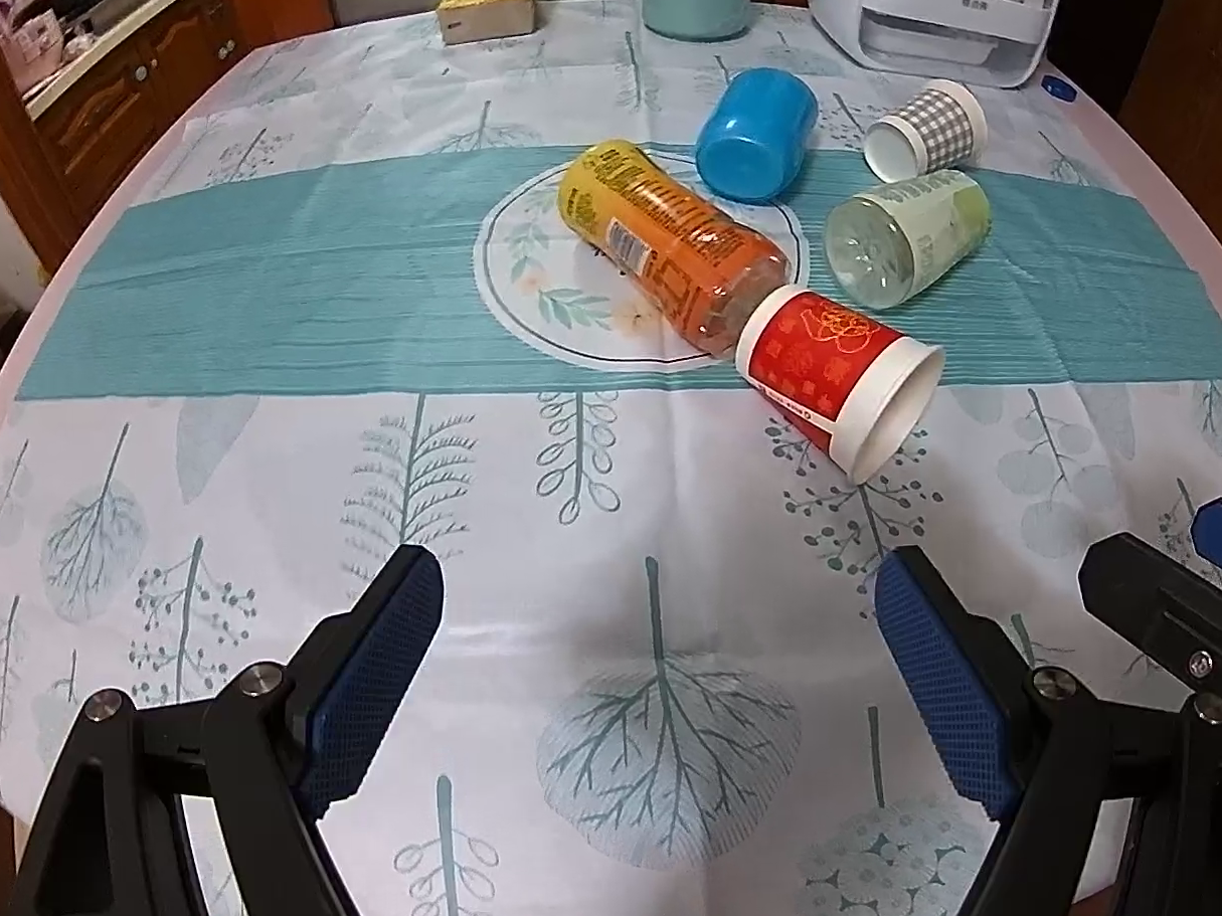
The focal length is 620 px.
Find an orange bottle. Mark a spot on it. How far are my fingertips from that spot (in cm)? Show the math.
Where the fingertips would meet: at (651, 551), depth ≈ 13.1 cm
Orange bottle: at (673, 241), depth ≈ 29.0 cm
Forward = object depth − fingertip depth = 29.0 − 13.1 = 15.9 cm
Right of the fingertips ≈ 1.0 cm
Down from the fingertips ≈ -10.5 cm
Straight-line distance = √(forward² + right² + down²) = √(15.9² + 1.0² + (-10.5)²) = 19.1 cm
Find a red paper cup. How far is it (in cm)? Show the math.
Position in the image: (834, 379)
Edges: (804, 435), (859, 313)
Size in the image = √((859 − 804)² + (435 − 313)²) = 134 px
Physical size ≈ 5.8 cm
Depth = focal length × physical size / size in the image = 620 × 5.8 / 134 = 26.8 cm
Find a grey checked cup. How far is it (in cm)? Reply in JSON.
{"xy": [929, 128], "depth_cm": 38.4}
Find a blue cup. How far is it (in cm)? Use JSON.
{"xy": [755, 136], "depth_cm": 36.0}
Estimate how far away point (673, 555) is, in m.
0.26
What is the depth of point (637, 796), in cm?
19.4
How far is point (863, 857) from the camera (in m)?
0.18
